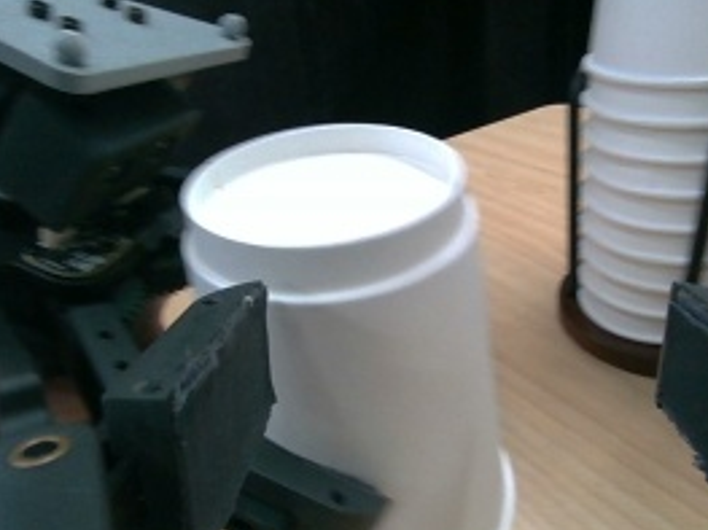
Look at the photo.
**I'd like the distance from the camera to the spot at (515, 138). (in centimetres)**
Approximately 56.9 cm

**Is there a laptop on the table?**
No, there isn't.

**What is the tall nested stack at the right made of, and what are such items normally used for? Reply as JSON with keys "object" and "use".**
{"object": "white cups", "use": "holding drinks"}

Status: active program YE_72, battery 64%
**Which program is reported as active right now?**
The active program is YE_72.

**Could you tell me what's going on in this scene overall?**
Dark gripper jaws are positioned around upside-down white cups on a light wooden table. More white cups are stacked in a dark rack to the right, and other dark robotic parts are visible on the left. The background is black.

